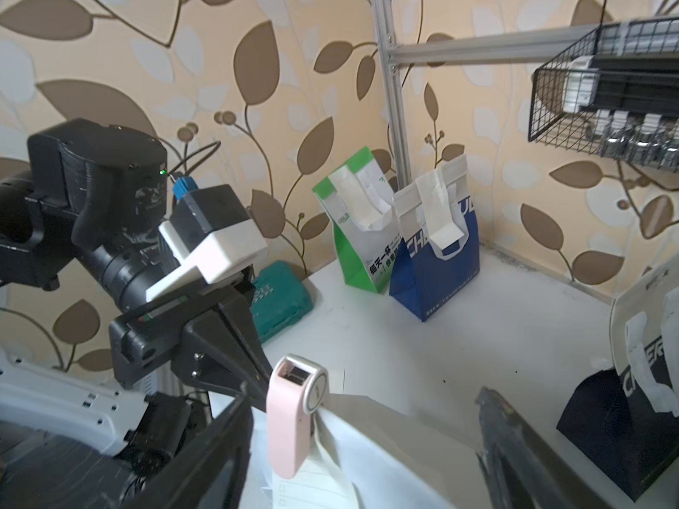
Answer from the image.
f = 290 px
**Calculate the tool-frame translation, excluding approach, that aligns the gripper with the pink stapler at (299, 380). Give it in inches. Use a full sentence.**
In the gripper's frame, pointing the fingers straight at the pink stapler at (299, 380) calls for a shift of 1.6 in to the left and 2.4 in down.

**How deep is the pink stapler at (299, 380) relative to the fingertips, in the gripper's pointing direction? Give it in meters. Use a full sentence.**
The forward distance from the fingertips along the tool axis to the pink stapler at (299, 380) is 0.064 m.

